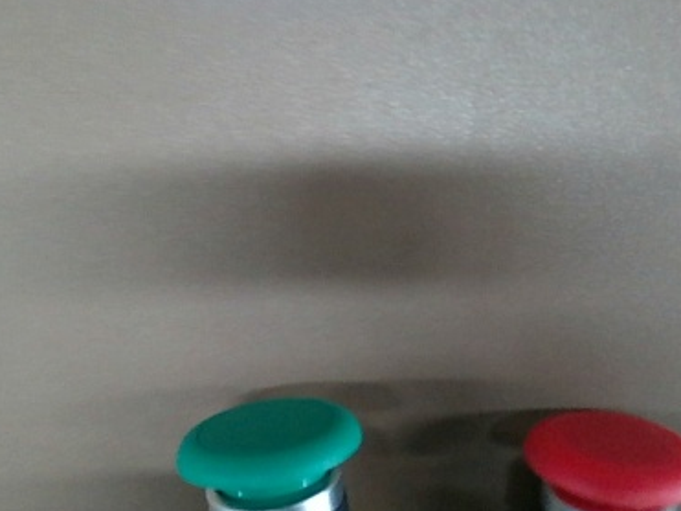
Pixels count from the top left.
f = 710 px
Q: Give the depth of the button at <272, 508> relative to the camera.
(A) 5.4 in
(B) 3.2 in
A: A
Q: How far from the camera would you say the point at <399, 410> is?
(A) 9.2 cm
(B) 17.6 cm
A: B
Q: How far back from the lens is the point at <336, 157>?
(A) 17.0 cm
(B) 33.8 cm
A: A
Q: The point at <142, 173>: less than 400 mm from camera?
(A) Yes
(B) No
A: A
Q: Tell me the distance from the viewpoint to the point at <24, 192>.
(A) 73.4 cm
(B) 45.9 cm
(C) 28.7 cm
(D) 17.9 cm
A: D
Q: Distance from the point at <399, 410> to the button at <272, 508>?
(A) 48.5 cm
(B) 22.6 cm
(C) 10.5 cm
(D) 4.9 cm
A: D
